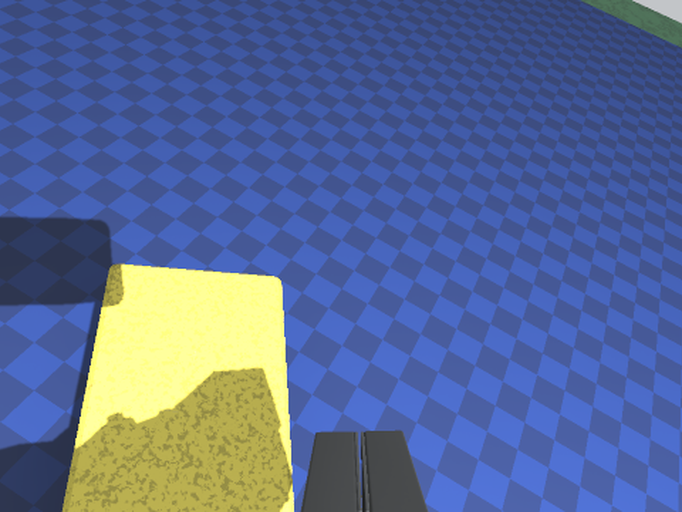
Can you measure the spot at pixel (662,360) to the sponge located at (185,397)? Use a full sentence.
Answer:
The direct distance between the spot at pixel (662,360) and the sponge located at (185,397) works out to 26.5 cm.
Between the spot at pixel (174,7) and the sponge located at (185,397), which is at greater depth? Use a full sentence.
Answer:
When the spot at pixel (174,7) and the sponge located at (185,397) are compared by camera distance, the farther is the spot at pixel (174,7).
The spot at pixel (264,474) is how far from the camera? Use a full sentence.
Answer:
The spot at pixel (264,474) has a depth from the camera of 18.4 cm.
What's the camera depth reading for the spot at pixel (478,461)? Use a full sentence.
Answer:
The photo places the spot at pixel (478,461) at a depth of 24.6 cm.
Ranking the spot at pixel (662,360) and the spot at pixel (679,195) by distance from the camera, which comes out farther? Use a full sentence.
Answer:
For the spot at pixel (662,360) versus the spot at pixel (679,195), the deeper object is the spot at pixel (679,195).
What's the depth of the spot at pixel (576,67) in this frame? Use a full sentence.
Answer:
The distance from the camera to the spot at pixel (576,67) is 55.0 cm.
